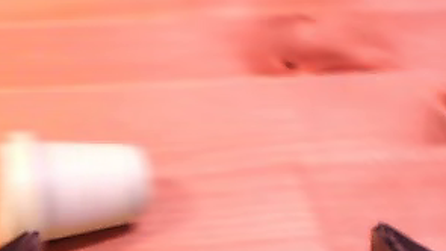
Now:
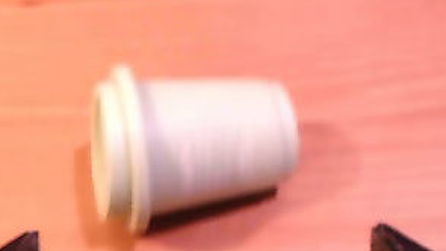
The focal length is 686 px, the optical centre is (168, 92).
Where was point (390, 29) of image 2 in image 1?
[220, 113]
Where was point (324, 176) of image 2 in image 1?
[169, 215]
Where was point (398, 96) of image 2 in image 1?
[223, 159]
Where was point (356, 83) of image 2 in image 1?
[194, 151]
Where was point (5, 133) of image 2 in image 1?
out of view
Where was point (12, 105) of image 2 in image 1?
out of view
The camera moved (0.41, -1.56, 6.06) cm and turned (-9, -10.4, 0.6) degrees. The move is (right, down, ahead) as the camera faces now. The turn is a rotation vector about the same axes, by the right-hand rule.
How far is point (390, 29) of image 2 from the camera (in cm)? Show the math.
Same point in image 1: (220, 113)
Lens distortion: small
With the camera's turn undone = (220, 113) rotated by (9, 10.4, -0.6) degrees = (349, 2)
Shift in x = 349 − 390 = -41 px
Pixels from centre = 349 − 168 = 181 px
Depth = (focal length × move right − pixels from centre × move ahead) ÷ shift = (686 × 0.41 − 181 × 6.06) ÷ (-41) = (281.26 − 1096.86) ÷ (-41) = -815.6 ÷ (-41) = 19.9 cm
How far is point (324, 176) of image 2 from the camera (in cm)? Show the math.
Same point in image 1: (169, 215)
Lens distortion: small
With the camera's turn undone = (169, 215) rotated by (9, 10.4, -0.6) degrees = (295, 106)
Shift in y = 106 − 176 = -70 px
Pixels from centre = 106 − 92 = 14 px
Depth = (focal length × move down − pixels from centre × move ahead) ÷ shift = (686 × (-1.56) − 14 × 6.06) ÷ (-70) = (-1070.16 − 84.84) ÷ (-70) = -1155 ÷ (-70) = 16.5 cm
